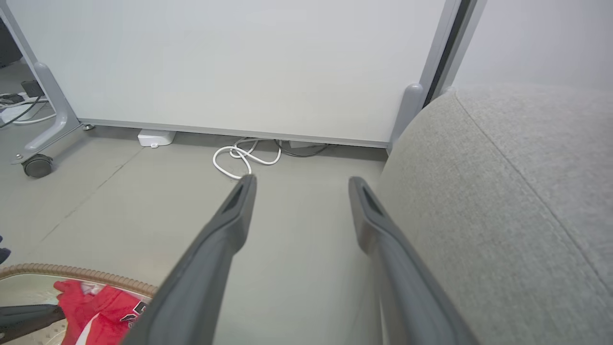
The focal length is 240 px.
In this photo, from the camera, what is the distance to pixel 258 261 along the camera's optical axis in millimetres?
445

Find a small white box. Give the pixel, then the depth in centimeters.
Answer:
(155, 138), 70.0 centimeters

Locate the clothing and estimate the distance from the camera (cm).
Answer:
[95, 306], 26.1 cm

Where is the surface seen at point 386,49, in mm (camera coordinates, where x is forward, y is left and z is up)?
(482, -172, 255)

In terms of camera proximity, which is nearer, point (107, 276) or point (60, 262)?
point (107, 276)

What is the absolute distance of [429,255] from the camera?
18.4 cm

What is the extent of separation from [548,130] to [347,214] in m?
0.41

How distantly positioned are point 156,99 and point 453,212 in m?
0.70

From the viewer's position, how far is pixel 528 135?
166 mm

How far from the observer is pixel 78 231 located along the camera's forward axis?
1.555ft

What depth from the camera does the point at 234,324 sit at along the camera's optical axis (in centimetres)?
36.4

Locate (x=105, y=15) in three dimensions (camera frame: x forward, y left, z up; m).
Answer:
(0.484, 0.434, 0.341)

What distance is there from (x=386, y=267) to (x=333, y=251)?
1.387 feet

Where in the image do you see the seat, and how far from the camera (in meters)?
(503, 191), 0.147 meters

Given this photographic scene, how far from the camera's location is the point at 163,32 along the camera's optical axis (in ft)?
1.64

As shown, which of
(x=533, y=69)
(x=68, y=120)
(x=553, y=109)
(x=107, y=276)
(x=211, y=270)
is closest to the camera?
(x=211, y=270)

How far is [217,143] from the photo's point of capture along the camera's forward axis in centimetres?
73.0

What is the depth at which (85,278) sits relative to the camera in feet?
0.85

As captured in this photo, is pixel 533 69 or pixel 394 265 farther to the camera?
pixel 533 69

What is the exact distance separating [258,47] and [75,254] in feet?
1.82

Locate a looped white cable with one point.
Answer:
(239, 158)
